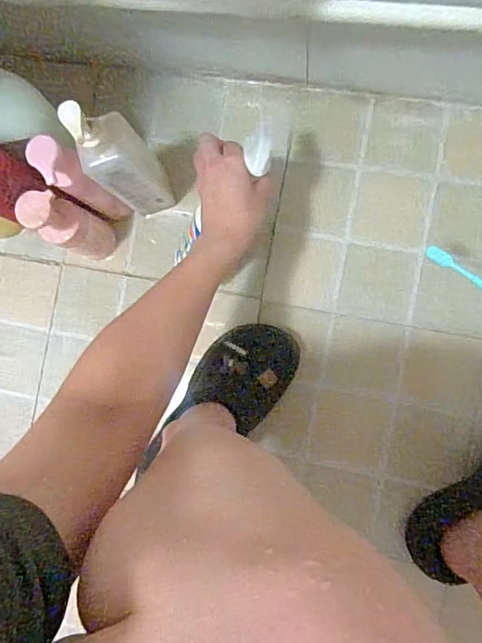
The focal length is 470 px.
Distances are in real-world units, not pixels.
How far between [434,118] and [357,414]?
40.1 cm

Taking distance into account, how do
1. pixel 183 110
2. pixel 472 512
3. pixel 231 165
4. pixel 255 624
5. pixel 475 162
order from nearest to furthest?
1. pixel 255 624
2. pixel 231 165
3. pixel 472 512
4. pixel 475 162
5. pixel 183 110

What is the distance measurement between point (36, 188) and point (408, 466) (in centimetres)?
56.8

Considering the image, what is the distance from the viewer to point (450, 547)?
54.4 centimetres

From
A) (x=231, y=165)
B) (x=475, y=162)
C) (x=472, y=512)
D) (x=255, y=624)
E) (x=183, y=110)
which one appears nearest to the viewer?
(x=255, y=624)

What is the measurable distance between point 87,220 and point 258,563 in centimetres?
52.0

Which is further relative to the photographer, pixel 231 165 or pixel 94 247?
pixel 94 247

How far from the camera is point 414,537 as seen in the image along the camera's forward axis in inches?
22.52

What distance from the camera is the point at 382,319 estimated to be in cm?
62.6

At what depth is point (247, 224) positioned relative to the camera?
481mm

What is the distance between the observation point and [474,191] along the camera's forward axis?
1.995 ft

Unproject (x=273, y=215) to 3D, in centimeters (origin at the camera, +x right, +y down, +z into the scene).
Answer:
(4.5, -14.8, 64.9)

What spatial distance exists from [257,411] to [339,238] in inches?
10.41

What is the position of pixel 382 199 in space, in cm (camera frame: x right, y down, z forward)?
(19.2, -16.5, 63.0)

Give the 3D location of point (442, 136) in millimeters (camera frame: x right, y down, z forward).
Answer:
(263, -241, 609)

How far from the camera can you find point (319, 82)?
631 mm

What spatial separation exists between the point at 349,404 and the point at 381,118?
0.388m

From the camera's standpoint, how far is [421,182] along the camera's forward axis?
618mm

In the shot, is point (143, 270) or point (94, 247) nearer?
point (94, 247)

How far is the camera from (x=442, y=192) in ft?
2.011

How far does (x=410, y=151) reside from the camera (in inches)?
24.49

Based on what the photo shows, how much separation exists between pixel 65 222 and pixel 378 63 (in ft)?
1.472
